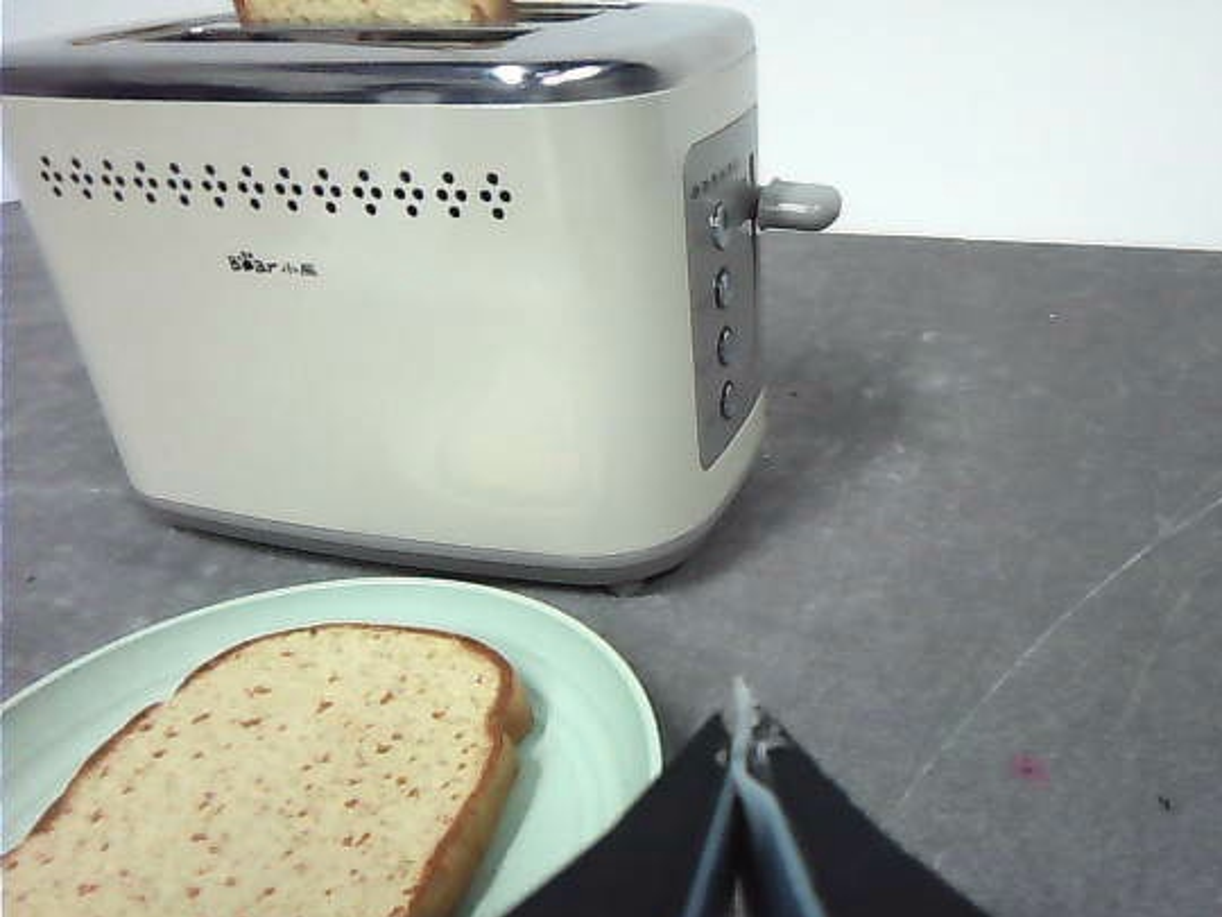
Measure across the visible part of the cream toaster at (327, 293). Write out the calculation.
Physical span ~ 24.2 cm
Edge pixels: (59, 293), (759, 293)
Span in the image = 759 - 59 = 700 px
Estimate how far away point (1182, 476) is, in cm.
43.5
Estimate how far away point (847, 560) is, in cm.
39.0
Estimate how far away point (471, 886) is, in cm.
26.2
